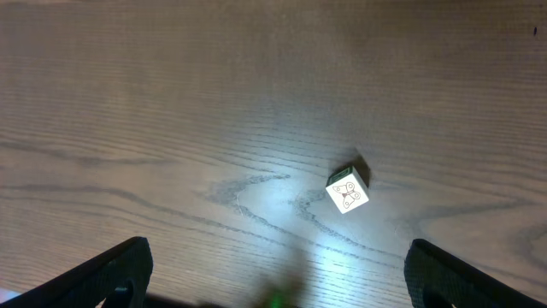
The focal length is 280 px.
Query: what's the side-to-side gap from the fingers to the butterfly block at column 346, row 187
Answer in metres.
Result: right by 0.066 m
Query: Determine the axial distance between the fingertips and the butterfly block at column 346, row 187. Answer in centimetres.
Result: 14.8 cm
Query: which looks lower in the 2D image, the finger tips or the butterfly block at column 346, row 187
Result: the finger tips
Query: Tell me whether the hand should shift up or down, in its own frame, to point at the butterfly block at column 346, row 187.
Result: down
